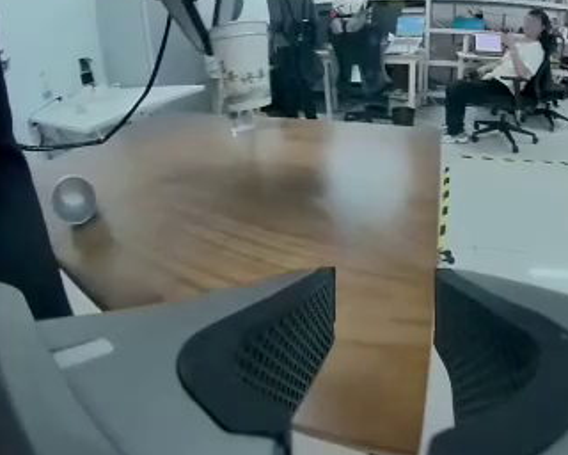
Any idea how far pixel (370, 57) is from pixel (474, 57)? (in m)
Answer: 1.256m
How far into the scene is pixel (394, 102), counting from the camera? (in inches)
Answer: 99.6in
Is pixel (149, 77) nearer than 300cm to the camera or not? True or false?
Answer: true
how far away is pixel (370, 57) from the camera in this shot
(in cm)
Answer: 187.0cm
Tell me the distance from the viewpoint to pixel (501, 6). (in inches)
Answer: 69.3in
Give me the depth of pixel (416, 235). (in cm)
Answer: 29.9cm
